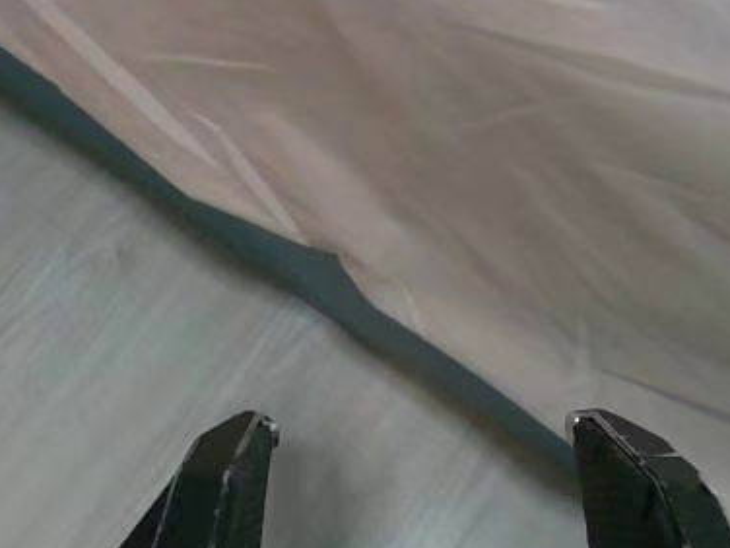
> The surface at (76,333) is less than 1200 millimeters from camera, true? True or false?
true
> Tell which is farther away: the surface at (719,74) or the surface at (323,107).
the surface at (323,107)
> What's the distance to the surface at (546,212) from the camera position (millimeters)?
250 millimeters
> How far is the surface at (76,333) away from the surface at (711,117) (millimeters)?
550 millimeters
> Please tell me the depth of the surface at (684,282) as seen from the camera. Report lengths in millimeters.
230 millimeters
